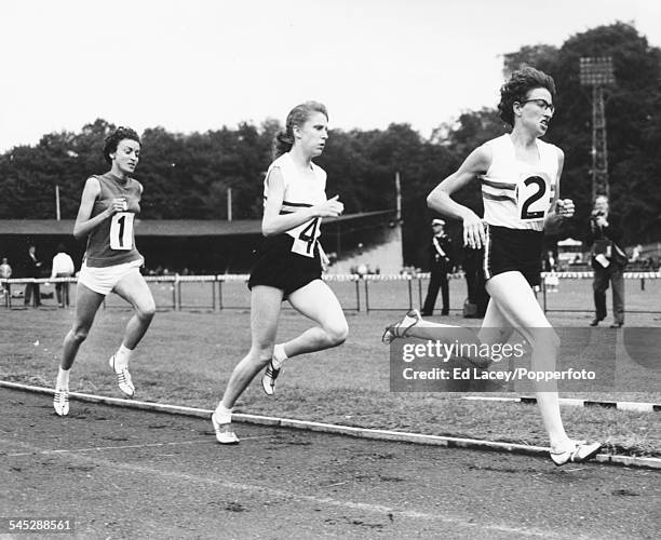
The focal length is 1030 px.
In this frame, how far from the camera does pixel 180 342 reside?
15.7 meters

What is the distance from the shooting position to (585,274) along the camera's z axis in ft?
81.8

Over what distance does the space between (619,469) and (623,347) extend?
8388 millimetres

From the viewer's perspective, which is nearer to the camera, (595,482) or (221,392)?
(595,482)

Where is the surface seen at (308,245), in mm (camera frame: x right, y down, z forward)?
(-144, -158, 6691)

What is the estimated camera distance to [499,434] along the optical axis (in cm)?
668

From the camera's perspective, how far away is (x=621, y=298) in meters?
17.0

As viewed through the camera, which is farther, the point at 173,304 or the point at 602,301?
the point at 173,304

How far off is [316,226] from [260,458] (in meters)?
1.54

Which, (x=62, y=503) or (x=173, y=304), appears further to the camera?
(x=173, y=304)

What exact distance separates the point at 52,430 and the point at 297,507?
299cm

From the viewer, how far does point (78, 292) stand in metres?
8.43

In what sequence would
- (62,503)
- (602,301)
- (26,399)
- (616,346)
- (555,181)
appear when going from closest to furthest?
(62,503) < (555,181) < (26,399) < (616,346) < (602,301)

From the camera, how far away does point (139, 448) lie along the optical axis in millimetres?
6461

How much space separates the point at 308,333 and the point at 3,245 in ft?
156

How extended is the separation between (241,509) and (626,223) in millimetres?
74234

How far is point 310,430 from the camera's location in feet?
23.6

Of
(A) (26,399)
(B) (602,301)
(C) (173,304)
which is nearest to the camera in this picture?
(A) (26,399)

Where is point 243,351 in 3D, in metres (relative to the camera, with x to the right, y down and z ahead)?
(-1.20, 1.12, 14.23)

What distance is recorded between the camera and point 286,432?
713cm

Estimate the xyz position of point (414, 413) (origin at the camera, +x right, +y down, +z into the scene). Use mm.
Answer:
(630, 1077, 7766)

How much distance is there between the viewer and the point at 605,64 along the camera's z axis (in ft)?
240

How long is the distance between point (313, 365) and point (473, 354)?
516 centimetres
